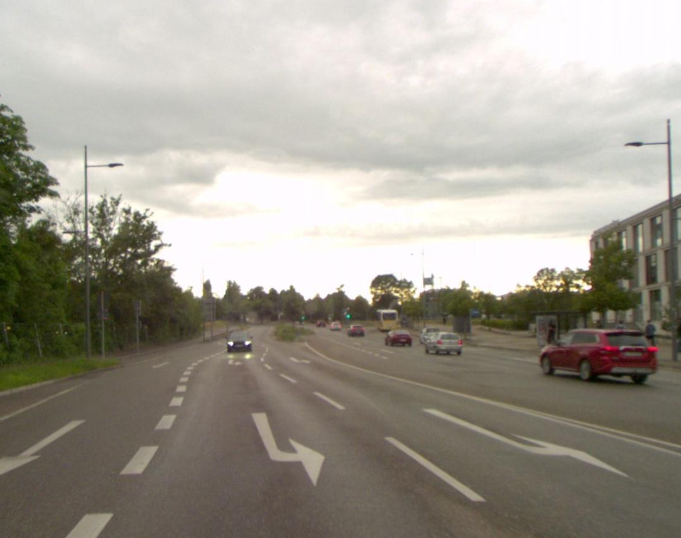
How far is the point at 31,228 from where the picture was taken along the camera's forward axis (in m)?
32.1

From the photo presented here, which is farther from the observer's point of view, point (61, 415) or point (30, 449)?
point (61, 415)

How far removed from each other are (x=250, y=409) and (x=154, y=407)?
7.83 feet

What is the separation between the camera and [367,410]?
11.1 m

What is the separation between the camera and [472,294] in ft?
189

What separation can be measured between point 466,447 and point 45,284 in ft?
89.0

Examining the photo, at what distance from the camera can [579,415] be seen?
37.1 ft

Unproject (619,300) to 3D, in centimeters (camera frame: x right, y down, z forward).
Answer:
(1443, 190, 3313)

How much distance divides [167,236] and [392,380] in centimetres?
3650

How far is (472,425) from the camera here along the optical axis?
972 centimetres

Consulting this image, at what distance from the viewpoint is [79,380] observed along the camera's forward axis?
63.3 ft

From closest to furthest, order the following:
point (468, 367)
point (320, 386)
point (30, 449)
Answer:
point (30, 449)
point (320, 386)
point (468, 367)

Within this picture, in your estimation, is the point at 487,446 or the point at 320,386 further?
the point at 320,386

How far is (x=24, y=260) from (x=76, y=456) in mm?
22719

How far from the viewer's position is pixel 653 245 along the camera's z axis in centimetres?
6986

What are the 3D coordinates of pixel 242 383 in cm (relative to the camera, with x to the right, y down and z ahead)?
(-311, 353, 1706)

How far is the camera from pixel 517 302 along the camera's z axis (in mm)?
72226

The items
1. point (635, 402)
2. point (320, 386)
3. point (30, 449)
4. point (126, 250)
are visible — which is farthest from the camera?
point (126, 250)

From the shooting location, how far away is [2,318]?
26.0 metres

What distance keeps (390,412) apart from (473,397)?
11.8 ft

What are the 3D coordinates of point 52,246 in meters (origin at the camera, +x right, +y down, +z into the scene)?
(-17.94, -1.43, 33.29)

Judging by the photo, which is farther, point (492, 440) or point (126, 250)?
point (126, 250)

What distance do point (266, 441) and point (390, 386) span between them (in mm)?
8213
